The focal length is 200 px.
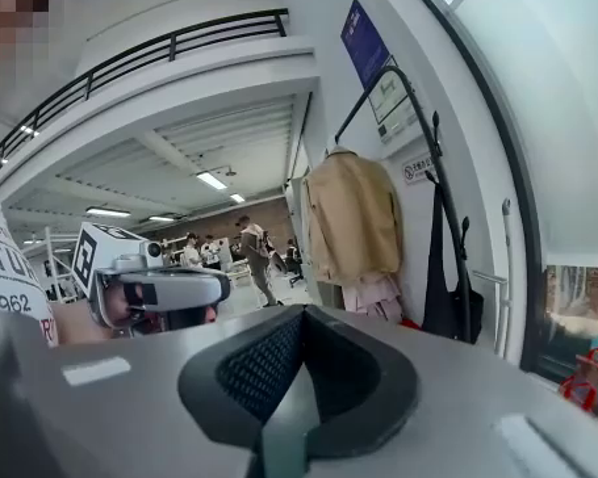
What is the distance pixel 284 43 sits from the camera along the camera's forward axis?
1352mm

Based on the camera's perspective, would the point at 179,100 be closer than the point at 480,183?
No

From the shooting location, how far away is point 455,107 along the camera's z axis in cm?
47.2

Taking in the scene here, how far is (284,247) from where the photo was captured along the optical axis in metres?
5.758

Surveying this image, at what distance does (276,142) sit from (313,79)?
207.1 centimetres

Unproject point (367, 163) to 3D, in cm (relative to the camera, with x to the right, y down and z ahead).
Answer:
(40.7, -44.5, 108.2)

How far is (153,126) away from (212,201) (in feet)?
13.789

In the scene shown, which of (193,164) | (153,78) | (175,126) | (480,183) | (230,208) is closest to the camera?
(480,183)

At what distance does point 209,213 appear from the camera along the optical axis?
561.6cm

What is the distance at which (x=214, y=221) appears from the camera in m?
5.631

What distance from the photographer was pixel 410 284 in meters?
1.145

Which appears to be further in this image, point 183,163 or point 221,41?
point 183,163

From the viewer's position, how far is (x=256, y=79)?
57.82 inches

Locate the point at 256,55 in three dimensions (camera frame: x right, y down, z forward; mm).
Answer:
(-421, -1686, 1378)

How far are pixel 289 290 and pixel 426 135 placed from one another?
4.729 m

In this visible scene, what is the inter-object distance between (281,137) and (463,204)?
3402 mm

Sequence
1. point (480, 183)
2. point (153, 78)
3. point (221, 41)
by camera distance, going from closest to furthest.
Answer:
1. point (480, 183)
2. point (153, 78)
3. point (221, 41)

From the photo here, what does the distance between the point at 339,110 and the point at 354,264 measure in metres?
1.191

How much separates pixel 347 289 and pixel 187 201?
5746 mm

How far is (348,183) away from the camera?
1.068 m

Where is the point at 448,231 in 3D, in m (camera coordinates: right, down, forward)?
(0.644, -0.015, 0.731)

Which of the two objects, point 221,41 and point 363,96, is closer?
point 363,96

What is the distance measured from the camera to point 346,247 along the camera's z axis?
106.2 centimetres
